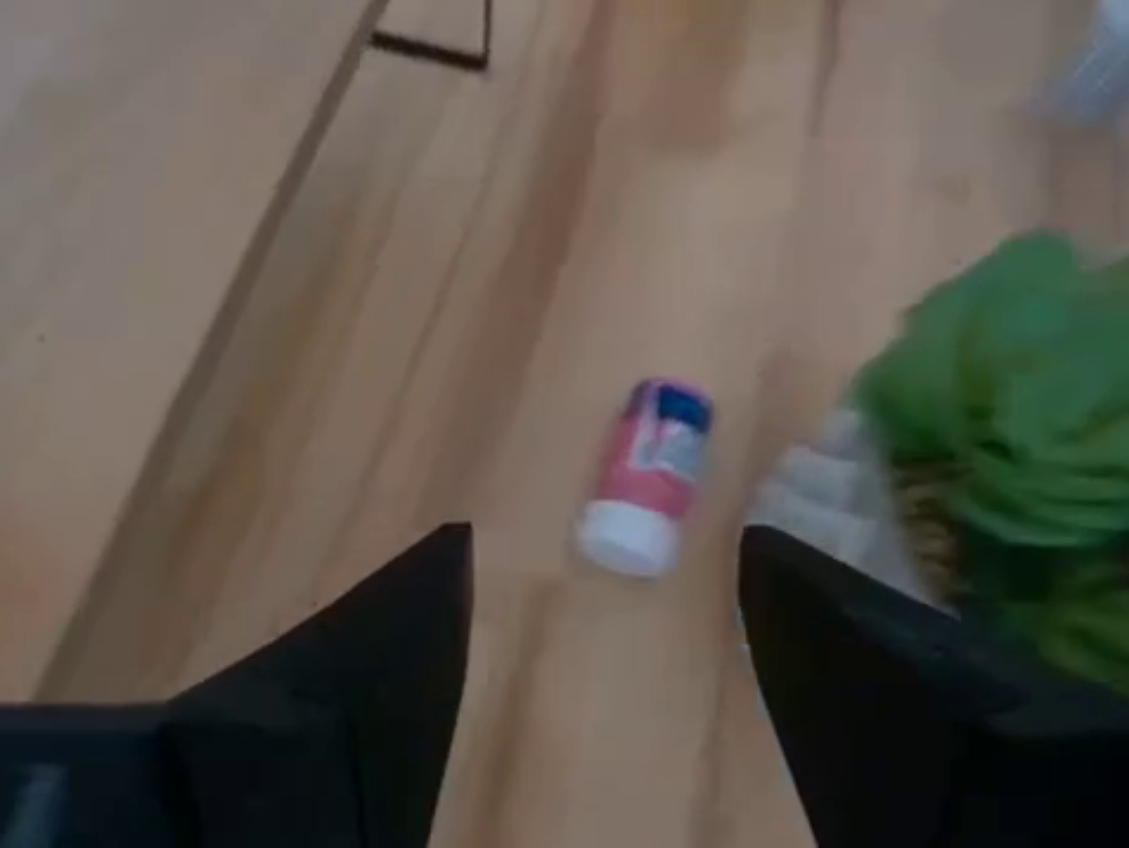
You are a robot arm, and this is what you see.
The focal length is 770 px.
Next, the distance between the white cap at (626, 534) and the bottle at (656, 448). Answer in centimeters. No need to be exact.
4 centimeters
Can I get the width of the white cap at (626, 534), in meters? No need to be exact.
0.04 meters
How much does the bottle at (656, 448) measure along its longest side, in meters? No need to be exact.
0.08 meters
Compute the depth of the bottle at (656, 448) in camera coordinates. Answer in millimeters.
305 millimeters
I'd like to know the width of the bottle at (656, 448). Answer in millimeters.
38 millimeters
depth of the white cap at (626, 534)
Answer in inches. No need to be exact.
12 inches
